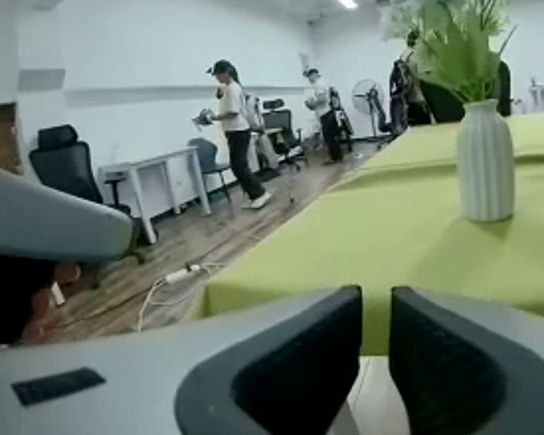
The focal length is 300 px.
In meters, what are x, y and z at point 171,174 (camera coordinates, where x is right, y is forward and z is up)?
(-1.222, 3.705, 0.474)

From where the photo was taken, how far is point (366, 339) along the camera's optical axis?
21.7 cm

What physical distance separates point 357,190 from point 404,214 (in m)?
0.150

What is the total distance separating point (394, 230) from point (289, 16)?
6.096 meters

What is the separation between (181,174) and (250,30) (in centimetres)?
263.9

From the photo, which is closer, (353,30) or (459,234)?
(459,234)

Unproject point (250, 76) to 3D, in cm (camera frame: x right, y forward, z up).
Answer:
(-44.8, 460.9, 224.7)

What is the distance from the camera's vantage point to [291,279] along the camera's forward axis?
0.882ft

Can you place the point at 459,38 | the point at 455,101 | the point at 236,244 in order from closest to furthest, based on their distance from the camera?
the point at 459,38, the point at 455,101, the point at 236,244

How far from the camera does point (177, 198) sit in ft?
12.499

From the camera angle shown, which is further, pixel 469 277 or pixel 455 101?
pixel 455 101

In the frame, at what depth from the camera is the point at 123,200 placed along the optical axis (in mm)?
2929

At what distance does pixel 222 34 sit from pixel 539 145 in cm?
457.7

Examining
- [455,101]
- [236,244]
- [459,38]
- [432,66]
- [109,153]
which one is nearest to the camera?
[459,38]

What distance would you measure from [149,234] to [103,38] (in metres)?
2.007

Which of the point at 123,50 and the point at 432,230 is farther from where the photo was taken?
the point at 123,50

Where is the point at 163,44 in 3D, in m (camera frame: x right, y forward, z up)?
(-1.436, 3.323, 1.978)

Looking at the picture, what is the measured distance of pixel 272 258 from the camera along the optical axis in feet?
1.047

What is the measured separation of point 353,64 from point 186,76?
3014mm

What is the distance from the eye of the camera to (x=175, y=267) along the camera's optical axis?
7.953ft

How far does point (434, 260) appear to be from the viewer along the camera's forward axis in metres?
0.230

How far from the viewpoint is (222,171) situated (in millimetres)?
3973

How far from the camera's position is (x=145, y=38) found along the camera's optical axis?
10.235 feet
